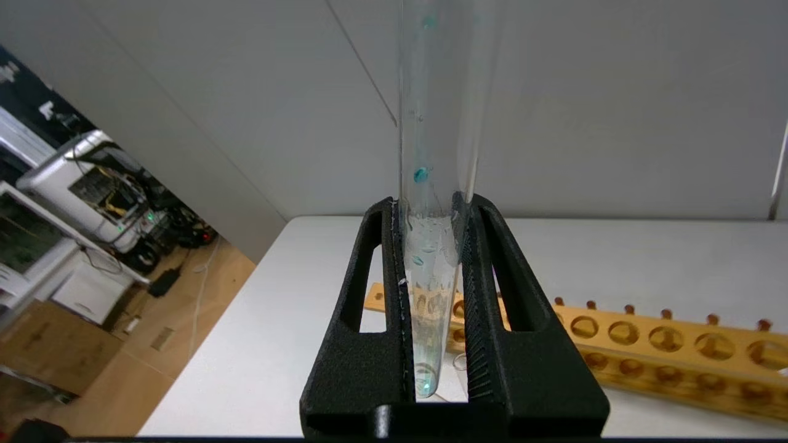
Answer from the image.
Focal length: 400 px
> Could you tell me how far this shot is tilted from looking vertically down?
About 52°.
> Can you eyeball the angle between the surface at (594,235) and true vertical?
About 90°.
